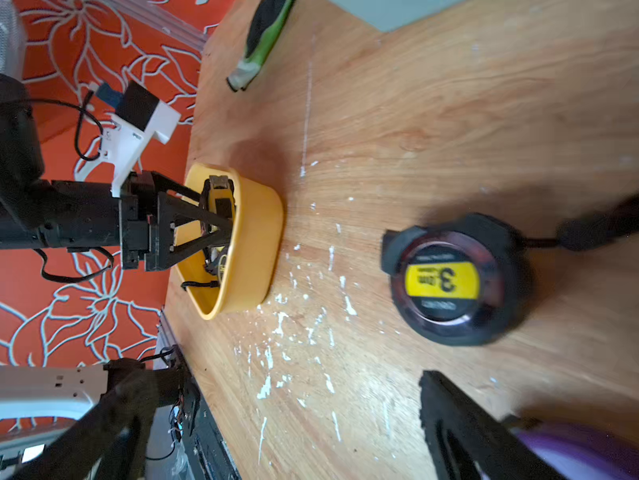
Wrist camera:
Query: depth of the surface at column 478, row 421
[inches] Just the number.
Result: 3.1
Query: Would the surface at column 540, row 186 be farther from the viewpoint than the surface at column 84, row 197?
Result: no
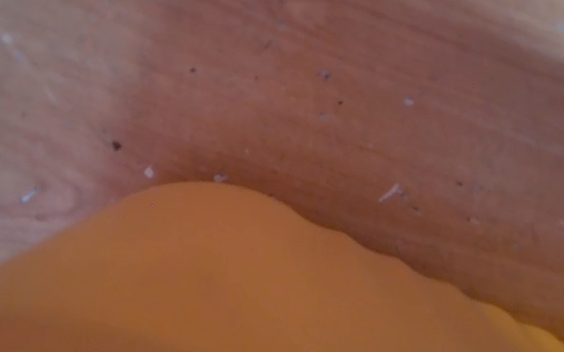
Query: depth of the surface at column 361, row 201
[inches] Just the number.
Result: 3.4
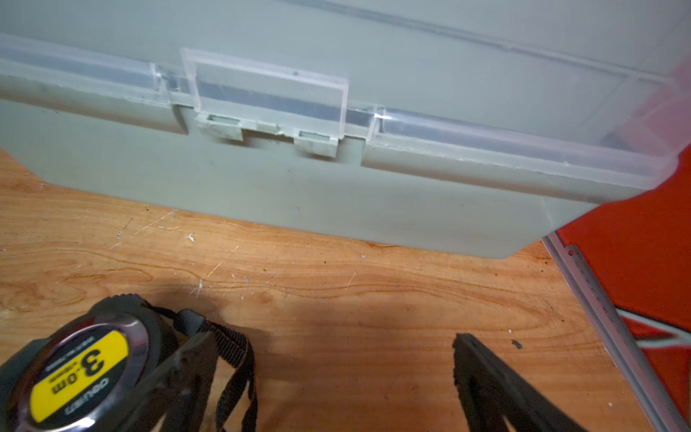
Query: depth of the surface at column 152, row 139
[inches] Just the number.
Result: 5.4
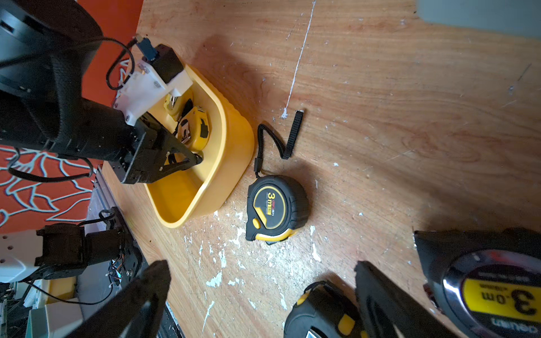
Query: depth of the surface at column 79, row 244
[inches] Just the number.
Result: 14.7
